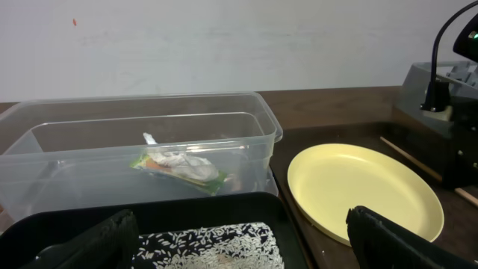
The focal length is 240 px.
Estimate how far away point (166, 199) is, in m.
0.277
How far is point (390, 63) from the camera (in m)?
0.655
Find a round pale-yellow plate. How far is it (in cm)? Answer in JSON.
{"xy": [344, 176], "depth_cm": 35.2}
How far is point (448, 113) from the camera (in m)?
0.316
